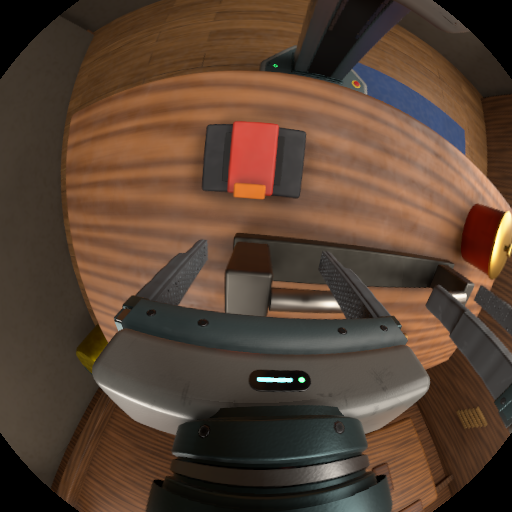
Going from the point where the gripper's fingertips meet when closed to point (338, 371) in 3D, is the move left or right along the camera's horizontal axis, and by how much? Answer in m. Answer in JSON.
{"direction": "right", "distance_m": 0.018}

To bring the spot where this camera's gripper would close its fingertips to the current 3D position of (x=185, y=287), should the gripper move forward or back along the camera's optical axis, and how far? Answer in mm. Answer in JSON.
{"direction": "back", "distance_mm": 65}

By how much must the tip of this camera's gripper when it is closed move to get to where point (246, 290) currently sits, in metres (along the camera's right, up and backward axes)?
(-0.020, -0.037, 0.016)

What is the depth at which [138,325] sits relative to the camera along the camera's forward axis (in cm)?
6.1

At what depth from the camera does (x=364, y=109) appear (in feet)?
0.70

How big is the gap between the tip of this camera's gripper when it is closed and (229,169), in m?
0.12

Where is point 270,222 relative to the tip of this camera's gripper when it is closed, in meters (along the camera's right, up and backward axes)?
(0.013, 0.053, -0.088)

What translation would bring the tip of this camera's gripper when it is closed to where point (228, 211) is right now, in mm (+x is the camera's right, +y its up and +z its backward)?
(-54, 70, -83)

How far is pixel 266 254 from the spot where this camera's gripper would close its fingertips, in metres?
0.03

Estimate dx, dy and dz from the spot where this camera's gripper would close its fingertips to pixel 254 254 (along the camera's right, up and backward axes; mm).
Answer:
(-12, 1, -21)

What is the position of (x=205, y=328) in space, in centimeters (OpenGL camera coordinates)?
(-2.0, -2.8, -6.7)

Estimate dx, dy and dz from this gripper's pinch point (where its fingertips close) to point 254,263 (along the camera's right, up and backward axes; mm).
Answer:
(-11, -9, 3)

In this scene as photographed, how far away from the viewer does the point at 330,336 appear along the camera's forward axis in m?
0.07

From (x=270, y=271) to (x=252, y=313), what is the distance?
54 mm

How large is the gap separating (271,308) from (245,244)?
0.11 m

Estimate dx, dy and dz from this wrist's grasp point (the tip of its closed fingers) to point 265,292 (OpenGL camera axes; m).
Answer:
(0.000, -0.039, 0.016)

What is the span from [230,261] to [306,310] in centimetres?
9.8

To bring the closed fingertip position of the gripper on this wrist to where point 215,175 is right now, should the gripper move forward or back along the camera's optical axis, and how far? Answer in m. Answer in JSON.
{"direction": "forward", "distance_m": 0.029}

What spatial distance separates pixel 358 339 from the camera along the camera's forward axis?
6.5cm

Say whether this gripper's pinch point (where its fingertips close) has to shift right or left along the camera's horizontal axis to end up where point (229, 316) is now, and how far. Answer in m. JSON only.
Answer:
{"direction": "left", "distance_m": 0.021}
